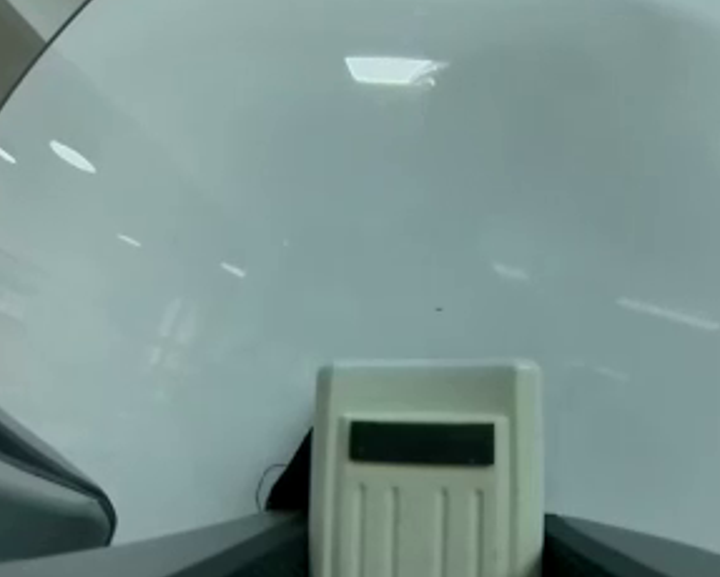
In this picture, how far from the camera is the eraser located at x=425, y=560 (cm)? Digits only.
8.1

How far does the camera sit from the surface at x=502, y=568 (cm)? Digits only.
7.4

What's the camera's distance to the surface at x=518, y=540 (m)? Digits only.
0.076

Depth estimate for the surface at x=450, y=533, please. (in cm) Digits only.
8.0

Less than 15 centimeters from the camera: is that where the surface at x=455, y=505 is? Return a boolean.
true

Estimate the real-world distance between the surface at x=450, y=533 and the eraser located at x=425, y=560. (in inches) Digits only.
0.4

